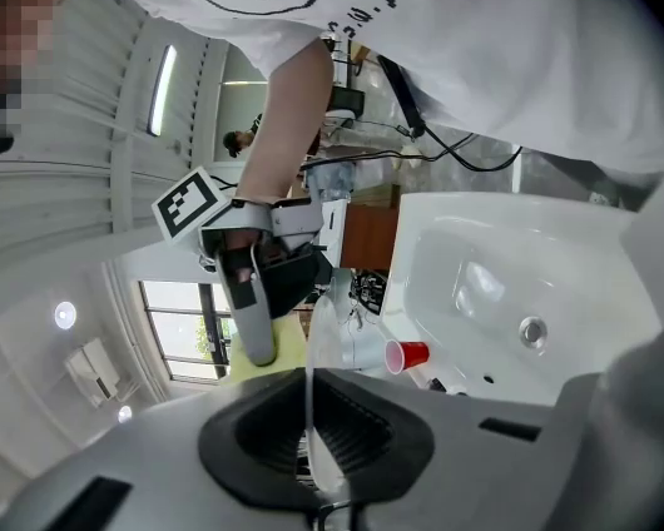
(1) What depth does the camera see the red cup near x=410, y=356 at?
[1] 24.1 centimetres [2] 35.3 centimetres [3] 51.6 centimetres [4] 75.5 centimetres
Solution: [2]
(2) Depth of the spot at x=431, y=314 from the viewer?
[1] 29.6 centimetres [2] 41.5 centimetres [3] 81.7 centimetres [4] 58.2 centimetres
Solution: [2]
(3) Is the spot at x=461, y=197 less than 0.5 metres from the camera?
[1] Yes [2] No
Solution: [1]
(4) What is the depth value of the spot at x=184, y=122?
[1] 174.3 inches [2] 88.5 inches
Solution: [2]
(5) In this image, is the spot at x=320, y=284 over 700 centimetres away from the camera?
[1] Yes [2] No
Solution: [2]
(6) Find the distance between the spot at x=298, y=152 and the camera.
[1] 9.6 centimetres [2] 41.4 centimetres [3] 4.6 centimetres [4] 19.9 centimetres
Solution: [4]
